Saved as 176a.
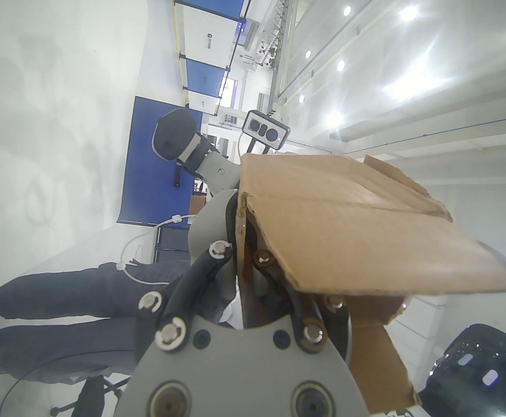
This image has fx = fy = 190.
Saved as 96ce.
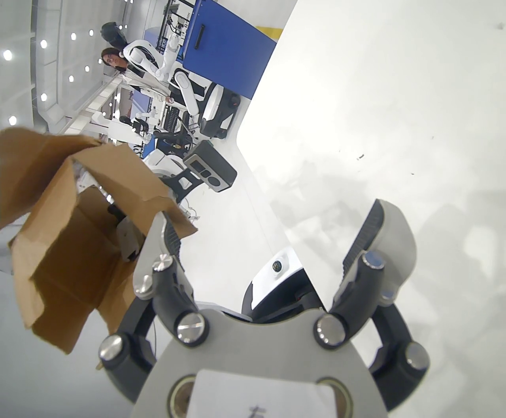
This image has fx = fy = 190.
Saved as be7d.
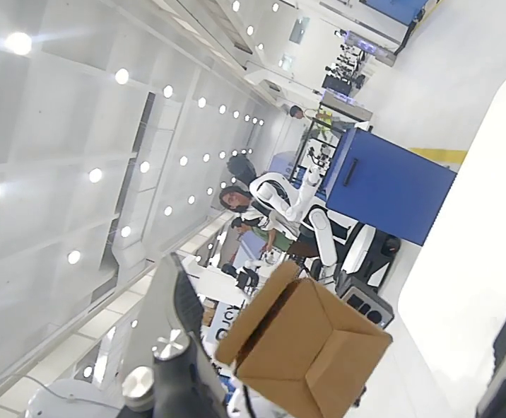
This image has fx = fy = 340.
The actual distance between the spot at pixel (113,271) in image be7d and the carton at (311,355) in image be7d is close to 7.0 m.
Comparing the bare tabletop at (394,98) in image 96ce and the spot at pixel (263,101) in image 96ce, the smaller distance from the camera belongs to the bare tabletop at (394,98) in image 96ce.
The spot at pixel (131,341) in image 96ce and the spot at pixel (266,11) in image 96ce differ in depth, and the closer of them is the spot at pixel (131,341) in image 96ce.
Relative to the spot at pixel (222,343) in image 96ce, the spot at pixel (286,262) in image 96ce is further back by 0.7 m.
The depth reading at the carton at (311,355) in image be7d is 0.2 m.
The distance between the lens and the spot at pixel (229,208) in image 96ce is 2.3 m.
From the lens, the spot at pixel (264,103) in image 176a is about 6.3 m away.
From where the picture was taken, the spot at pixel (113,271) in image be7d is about 6.7 m away.
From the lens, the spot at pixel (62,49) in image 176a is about 0.2 m away.
